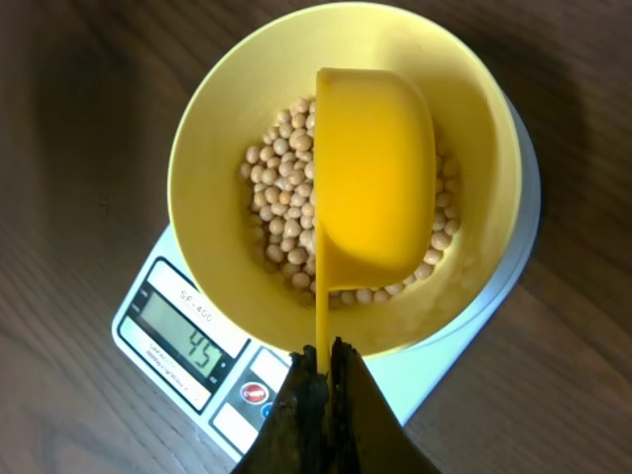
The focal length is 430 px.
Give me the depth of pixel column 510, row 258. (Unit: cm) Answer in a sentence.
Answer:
Pixel column 510, row 258 is at a depth of 16.8cm.
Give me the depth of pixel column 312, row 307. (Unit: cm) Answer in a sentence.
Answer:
Pixel column 312, row 307 is at a depth of 17.1cm.
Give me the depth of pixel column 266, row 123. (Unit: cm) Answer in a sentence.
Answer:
Pixel column 266, row 123 is at a depth of 18.0cm.
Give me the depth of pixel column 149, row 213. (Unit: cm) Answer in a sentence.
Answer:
Pixel column 149, row 213 is at a depth of 25.5cm.
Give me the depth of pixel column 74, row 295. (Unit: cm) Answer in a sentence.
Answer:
Pixel column 74, row 295 is at a depth of 26.6cm.
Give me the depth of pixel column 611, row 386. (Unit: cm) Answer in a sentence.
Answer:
Pixel column 611, row 386 is at a depth of 18.9cm.
